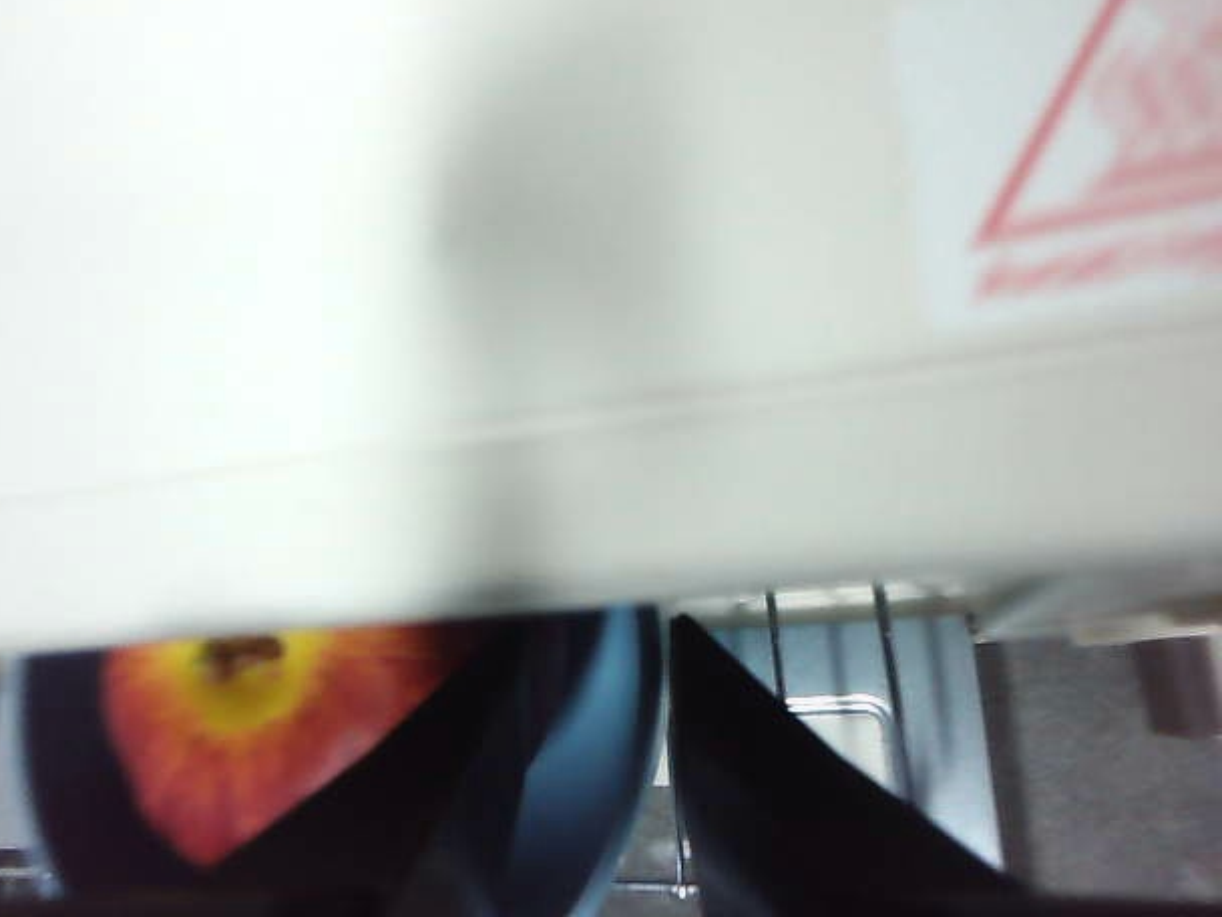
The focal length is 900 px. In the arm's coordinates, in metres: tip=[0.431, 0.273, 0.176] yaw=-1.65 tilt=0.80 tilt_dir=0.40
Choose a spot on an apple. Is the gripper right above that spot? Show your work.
Apple: at (228, 730)
Going straight down, the gripper lands at: (602, 649)
Gap right in the image ≈ -0.050 m
Gap up in the image ≈ -0.011 m
Image right, in the arm's axes = (cos(yaw), sin(yaw)) = (cos(-1.65), sin(-1.65)) = (-0.079, -0.997)
Image up, in the arm's axes = (-sin(yaw), cos(yaw)) = (0.997, -0.079)
Move = gap right * image right + gap up * image up = -0.050 * (-0.079, -0.997) + (-0.011) * (0.997, -0.079) = (-0.007, 0.051) m
Target = tip + move = (0.431, 0.273) + (-0.007, 0.051) = (0.424, 0.324) m
Length of the move = sqrt((-0.007)^2 + 0.051^2) = 0.051 m
Lined up (within 0.02 m)? 0.051 >= 0.02, so no
